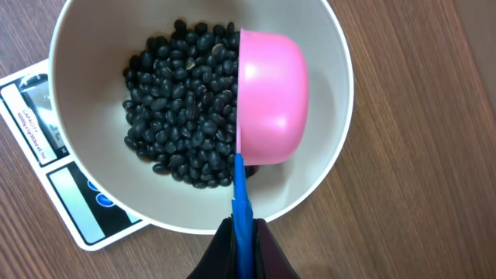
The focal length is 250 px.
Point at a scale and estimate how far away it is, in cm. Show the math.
Location: (98, 223)
Opposite edges: (14, 74), (116, 240)
Span in the image = √((116 - 14)² + (240 - 74)²) = 195 px
Physical span ≈ 15.1 cm
Distance from the camera = focal length · physical span / span in the image = 250 · 15.1 / 195 = 19.4 cm
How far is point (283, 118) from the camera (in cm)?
12.9
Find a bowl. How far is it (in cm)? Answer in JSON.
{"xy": [104, 28], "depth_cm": 14.7}
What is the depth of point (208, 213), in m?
0.16
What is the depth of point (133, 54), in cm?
17.9
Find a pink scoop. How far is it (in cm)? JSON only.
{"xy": [273, 77], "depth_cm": 12.8}
